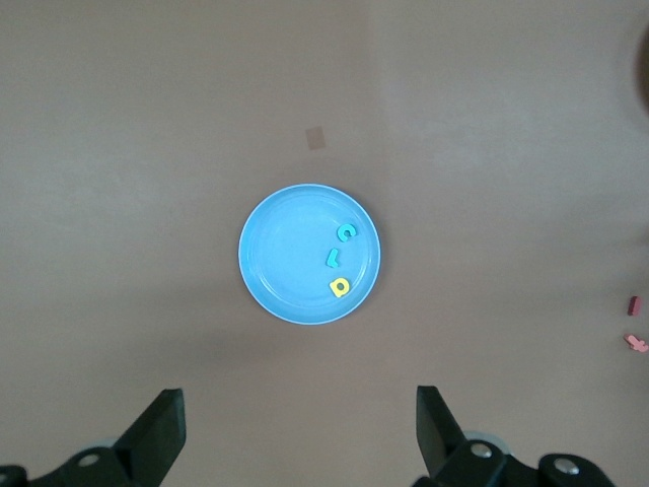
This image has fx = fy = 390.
Query: What is the direct line distance between the surface at 510,65 and the surface at 74,182? Answer in mm. A rough figure will do. Use a full sentence.
Result: A string stretched from the surface at 510,65 to the surface at 74,182 would measure 639 millimetres.
Query: Please compute the straight-line distance between the surface at 100,434 and the surface at 314,317. Answer in mm. A rough figure will do. Use a full sentence.
Result: The distance of the surface at 100,434 from the surface at 314,317 is about 391 millimetres.
Query: What's the range from the camera to the surface at 530,305? Answer in mm. A rough figure will do. Use a full sentence.
Result: From where the picture was taken, the surface at 530,305 is about 569 millimetres away.
Query: So how far away from us is the surface at 390,146 in this picture? Answer in mm. A rough figure will do. Use a full sentence.
Result: The picture puts the surface at 390,146 at a depth of 550 millimetres.
Query: The surface at 62,97 is how far from the surface at 390,146? Answer in mm. A rough figure will do. Use a full sentence.
Result: The distance separating the surface at 390,146 and the surface at 62,97 is roughly 472 millimetres.
Query: Distance of the surface at 74,182 from the lens? Answer in mm. A rough figure will do. Use a full sentence.
Result: From where the picture was taken, the surface at 74,182 is about 568 millimetres away.
